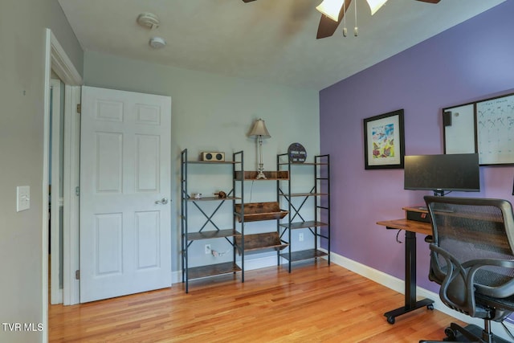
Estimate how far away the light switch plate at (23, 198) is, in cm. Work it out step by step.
Endpoints: (23, 185), (23, 210)
Physical span: about 12.6 cm
Span in pixels = 210 - 185 = 25 px
Focal length: about 250 px
Distance from the camera = focal length * physical span / span in pixels = 250 * 12.6 / 25 = 126.0 cm
